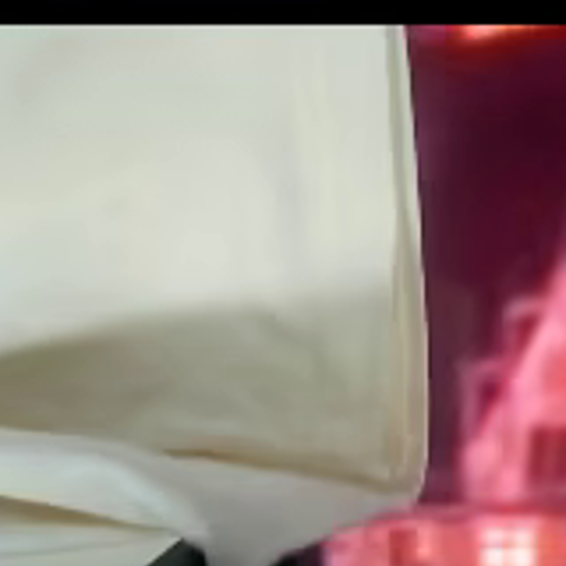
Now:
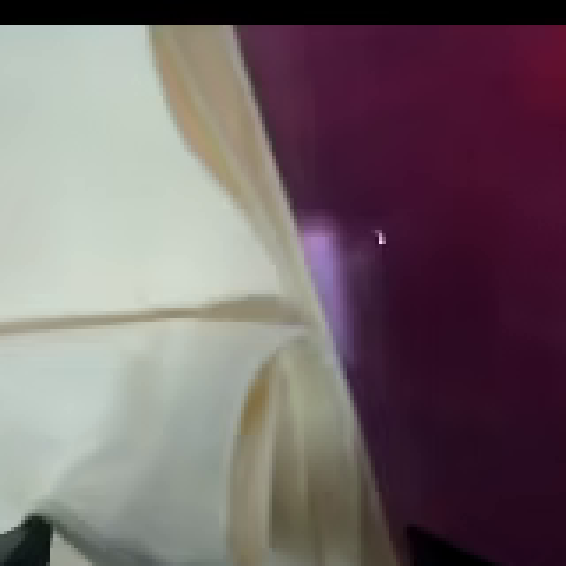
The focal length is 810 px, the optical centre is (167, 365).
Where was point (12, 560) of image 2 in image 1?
on the gripper
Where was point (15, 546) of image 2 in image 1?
on the gripper
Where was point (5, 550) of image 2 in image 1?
on the gripper
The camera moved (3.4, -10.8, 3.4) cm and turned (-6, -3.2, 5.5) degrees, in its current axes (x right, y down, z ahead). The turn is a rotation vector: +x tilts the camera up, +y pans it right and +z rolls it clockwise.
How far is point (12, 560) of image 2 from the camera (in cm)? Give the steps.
Same point in image 1: it moves with the camera, so can't triangulate
Estimated depth ≈ 14.2 cm
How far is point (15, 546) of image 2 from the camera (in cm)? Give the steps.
Same point in image 1: it moves with the camera, so can't triangulate
Estimated depth ≈ 14.6 cm
